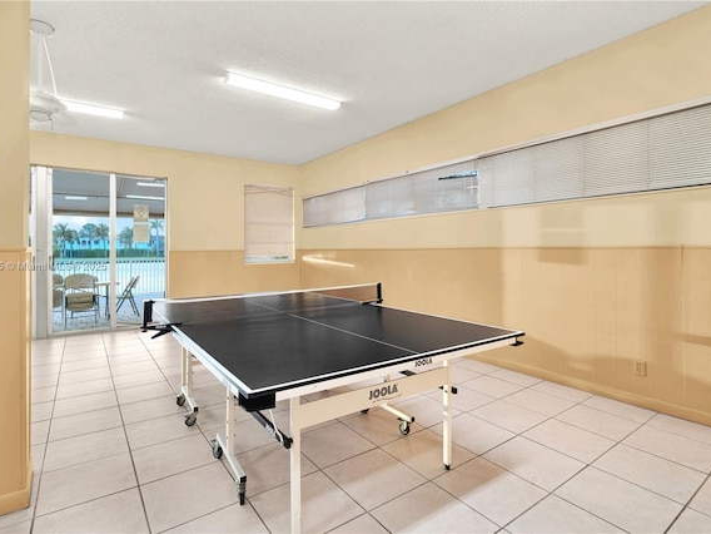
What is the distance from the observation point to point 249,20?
9.53 feet

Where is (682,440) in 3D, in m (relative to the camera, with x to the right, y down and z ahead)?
(2.27, 1.20, 2.63)

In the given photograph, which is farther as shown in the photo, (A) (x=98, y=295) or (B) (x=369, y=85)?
(A) (x=98, y=295)

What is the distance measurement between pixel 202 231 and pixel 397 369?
6.07 m

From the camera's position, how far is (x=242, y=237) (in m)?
7.30

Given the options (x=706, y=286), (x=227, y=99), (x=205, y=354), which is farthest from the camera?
(x=227, y=99)

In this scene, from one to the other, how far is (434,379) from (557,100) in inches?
123

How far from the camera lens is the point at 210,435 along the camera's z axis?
8.72 feet

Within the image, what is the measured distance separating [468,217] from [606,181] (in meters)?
1.46

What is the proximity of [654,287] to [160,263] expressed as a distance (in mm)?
7050

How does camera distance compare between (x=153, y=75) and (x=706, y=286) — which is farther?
(x=153, y=75)

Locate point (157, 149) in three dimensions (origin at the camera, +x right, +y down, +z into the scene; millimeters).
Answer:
(-3450, -2031, 6354)

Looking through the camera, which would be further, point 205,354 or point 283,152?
point 283,152

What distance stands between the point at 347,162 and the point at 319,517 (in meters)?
5.67

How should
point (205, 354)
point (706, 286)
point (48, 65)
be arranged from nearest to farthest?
point (205, 354) < point (706, 286) < point (48, 65)

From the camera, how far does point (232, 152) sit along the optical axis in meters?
6.82

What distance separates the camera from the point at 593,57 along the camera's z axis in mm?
3416

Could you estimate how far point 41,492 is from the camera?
2004 mm

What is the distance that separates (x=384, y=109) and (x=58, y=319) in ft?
20.0

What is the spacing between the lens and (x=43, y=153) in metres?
5.43

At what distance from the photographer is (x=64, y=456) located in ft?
7.73

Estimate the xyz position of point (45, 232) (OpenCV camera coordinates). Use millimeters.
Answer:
(-4723, -524, 5533)

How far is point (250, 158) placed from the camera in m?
7.28
